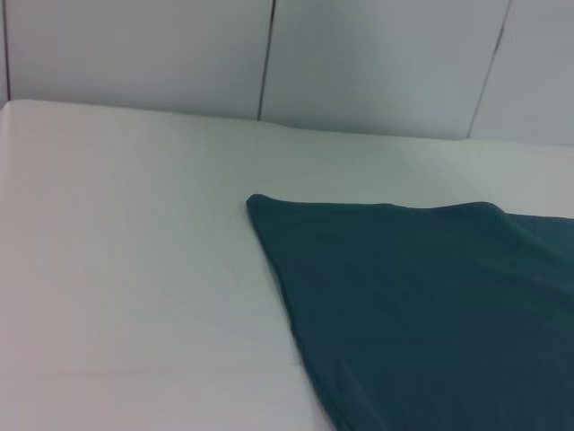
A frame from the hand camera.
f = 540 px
What distance is there between the surface at (99, 104) and the surface at (276, 392)?
634 mm
Estimate depth: the surface at (276, 392).
367 mm
Need the closer of the surface at (421, 289) and the surface at (99, 104) to the camera.
the surface at (421, 289)
farther from camera: the surface at (83, 55) than the surface at (122, 294)? (yes/no)
yes
